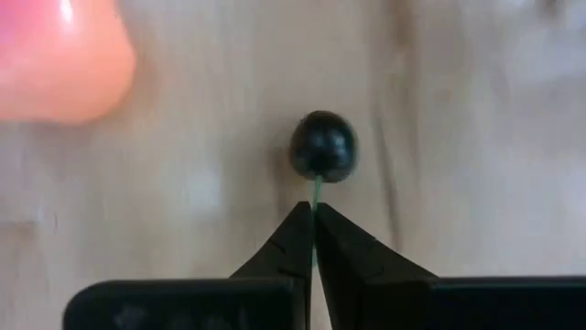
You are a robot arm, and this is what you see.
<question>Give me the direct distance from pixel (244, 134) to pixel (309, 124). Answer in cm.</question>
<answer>2.7 cm</answer>
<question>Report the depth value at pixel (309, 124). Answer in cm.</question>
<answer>10.7 cm</answer>
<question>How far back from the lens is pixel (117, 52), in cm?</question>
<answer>9.0 cm</answer>
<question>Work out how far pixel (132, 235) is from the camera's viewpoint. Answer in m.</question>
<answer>0.113 m</answer>
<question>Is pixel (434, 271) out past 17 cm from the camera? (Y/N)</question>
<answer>N</answer>
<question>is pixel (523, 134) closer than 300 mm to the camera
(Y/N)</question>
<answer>Y</answer>
